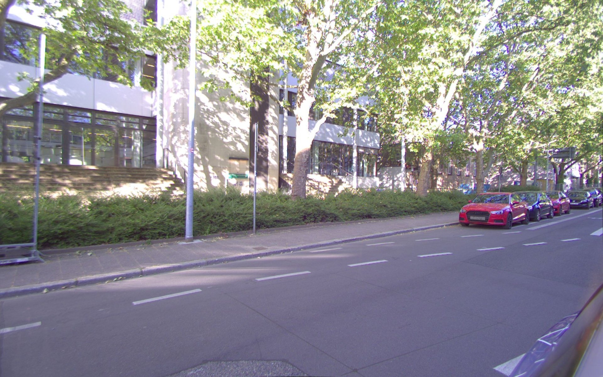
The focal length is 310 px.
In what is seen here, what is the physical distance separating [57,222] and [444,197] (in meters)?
19.2

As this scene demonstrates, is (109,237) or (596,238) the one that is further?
(596,238)

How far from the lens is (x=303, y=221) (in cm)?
1074

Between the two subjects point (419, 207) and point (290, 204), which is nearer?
point (290, 204)

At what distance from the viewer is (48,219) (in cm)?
654

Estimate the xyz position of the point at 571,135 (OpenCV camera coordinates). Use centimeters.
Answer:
(3201, -551, 3637)

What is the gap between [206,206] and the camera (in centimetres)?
926

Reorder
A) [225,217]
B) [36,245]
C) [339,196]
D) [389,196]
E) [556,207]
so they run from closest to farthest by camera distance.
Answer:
[36,245] < [225,217] < [339,196] < [389,196] < [556,207]

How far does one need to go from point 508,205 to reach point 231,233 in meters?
10.6

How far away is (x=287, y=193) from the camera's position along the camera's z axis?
40.5ft

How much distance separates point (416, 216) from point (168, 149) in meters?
13.1

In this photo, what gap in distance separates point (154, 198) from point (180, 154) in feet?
25.5

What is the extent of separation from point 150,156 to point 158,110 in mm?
6444

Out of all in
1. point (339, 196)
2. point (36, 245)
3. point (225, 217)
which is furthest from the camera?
point (339, 196)

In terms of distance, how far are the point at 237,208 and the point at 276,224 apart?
1.37 m

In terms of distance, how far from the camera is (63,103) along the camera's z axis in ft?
54.9

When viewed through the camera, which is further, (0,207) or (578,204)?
(578,204)

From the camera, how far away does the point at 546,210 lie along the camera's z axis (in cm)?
1599

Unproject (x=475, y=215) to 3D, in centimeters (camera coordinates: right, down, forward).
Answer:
(707, 118, 1235)

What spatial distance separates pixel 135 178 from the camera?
1444cm

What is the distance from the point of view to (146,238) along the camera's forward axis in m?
7.70

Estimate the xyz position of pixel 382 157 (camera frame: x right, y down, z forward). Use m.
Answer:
(12.17, -3.74, 44.30)

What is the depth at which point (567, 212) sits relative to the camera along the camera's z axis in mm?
19423
